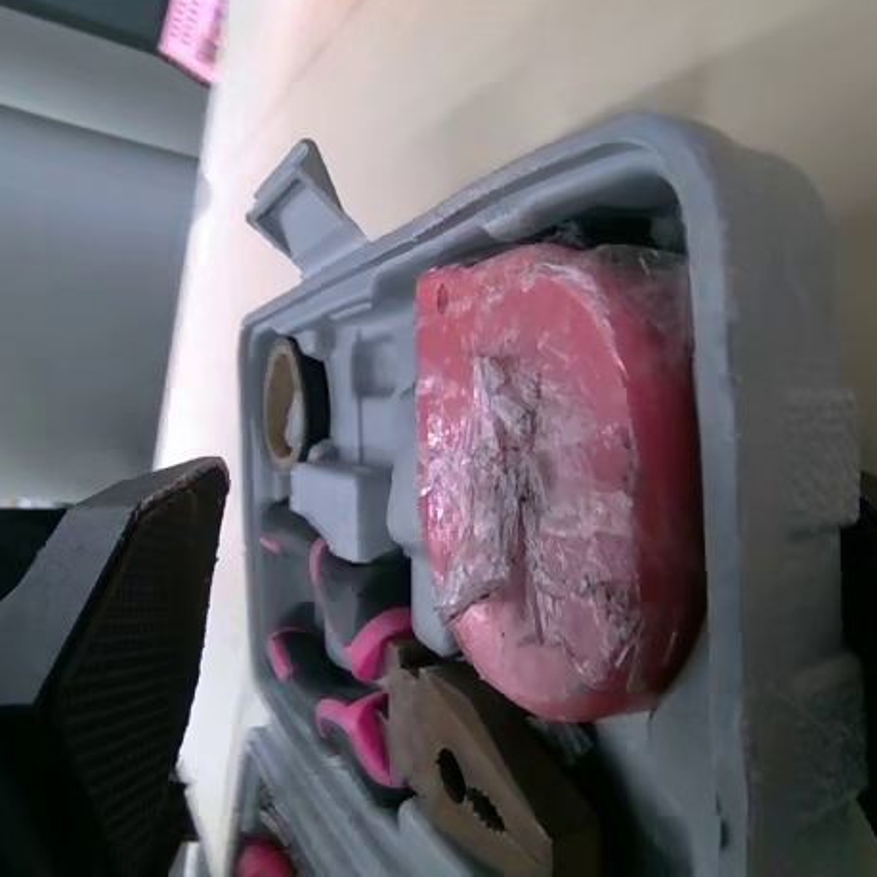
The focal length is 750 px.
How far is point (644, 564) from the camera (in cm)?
6.9
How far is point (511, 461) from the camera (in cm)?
8.5
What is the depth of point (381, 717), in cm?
14.1
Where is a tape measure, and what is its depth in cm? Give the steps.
Pixel: (549, 478)
Edge pixels: (549, 245), (566, 718)
Apparent size = √((566 − 549)² + (718 − 245)²) = 473 px
True size ≈ 5.2 cm
Distance from the camera = focal length × true size ÷ apparent size = 750 × 5.2 ÷ 473 = 8.2 cm
